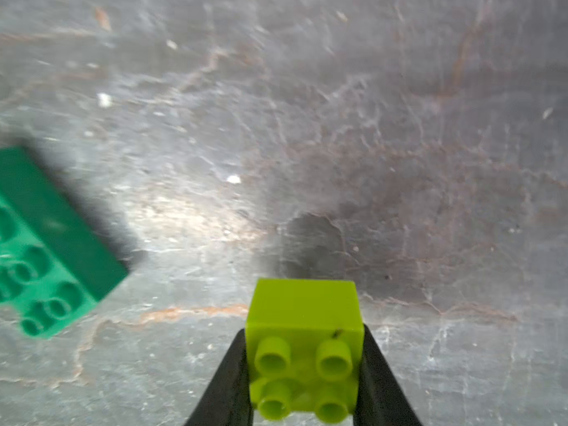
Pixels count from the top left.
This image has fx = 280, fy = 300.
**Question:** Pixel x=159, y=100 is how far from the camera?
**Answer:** 0.100 m

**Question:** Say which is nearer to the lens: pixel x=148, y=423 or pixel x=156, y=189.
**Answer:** Pixel x=156, y=189

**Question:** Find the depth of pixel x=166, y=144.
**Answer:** 0.105 m

